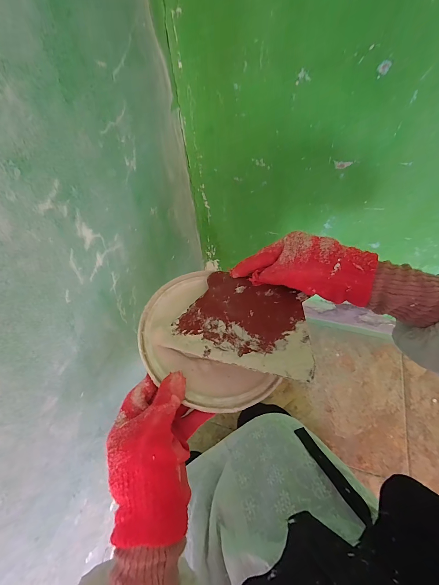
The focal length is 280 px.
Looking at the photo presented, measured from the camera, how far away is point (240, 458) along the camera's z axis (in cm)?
60.7

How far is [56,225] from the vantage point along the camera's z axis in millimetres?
316

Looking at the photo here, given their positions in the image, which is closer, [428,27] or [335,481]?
[428,27]

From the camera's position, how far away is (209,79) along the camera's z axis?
0.486m

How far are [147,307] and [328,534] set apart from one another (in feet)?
1.092

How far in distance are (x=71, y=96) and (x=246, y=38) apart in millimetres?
294

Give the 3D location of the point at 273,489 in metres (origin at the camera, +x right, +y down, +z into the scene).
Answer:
(0.102, 0.372, 0.527)

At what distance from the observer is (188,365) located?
0.306 m

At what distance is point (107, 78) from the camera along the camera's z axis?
345 millimetres

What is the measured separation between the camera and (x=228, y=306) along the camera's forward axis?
0.326m

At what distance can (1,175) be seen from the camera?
0.819ft

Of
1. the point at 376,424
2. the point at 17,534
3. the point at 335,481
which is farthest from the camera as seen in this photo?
the point at 376,424

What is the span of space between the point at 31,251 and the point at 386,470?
912 mm

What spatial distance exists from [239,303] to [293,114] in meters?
0.378

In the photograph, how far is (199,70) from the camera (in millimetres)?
479

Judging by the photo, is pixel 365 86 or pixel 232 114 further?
pixel 232 114

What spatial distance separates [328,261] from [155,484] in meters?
0.248

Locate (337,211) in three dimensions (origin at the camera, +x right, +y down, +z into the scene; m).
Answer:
(0.257, -0.176, 0.607)

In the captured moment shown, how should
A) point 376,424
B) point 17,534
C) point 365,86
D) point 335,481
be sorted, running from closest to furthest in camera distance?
point 17,534 < point 365,86 < point 335,481 < point 376,424

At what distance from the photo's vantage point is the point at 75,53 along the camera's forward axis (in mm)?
295

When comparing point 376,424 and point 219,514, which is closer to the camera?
point 219,514

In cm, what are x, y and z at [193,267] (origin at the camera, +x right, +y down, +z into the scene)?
(-7.1, -7.0, 77.4)

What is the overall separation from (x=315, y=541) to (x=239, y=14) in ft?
2.271
